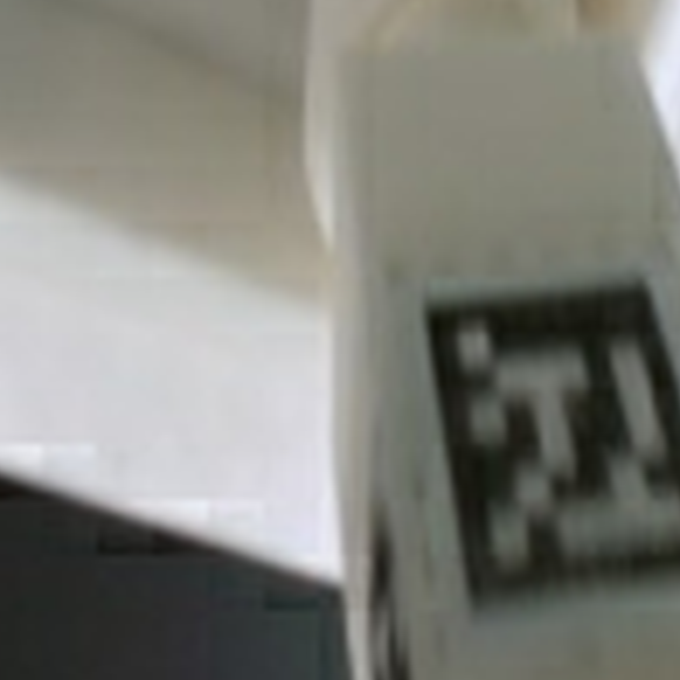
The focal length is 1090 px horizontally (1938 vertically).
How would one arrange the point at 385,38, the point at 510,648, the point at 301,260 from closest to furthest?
1. the point at 510,648
2. the point at 385,38
3. the point at 301,260

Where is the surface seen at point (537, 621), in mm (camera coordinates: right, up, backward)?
(14, -11, -76)

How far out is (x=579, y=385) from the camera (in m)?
0.086

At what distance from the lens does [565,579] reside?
0.254 feet

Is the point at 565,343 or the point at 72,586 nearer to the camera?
the point at 565,343

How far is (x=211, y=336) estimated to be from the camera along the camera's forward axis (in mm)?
136

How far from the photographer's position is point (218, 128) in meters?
0.144

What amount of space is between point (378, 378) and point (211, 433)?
59 millimetres

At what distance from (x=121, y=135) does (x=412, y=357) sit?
6.2 cm

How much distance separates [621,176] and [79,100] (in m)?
0.071

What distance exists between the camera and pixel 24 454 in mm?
143

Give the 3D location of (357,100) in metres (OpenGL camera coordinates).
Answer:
(0.002, 0.012, -0.102)

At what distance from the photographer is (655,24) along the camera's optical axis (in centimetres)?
12.2

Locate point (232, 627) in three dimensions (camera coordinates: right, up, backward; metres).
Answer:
(-0.019, -0.029, -0.197)

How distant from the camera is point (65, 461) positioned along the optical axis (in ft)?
0.471

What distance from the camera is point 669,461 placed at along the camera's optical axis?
0.082 meters

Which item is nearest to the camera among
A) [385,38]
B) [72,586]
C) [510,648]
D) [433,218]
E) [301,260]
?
[510,648]

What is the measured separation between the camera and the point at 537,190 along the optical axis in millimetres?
97

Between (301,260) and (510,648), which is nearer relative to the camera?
(510,648)

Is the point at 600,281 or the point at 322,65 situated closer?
the point at 600,281

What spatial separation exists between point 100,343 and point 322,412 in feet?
0.090
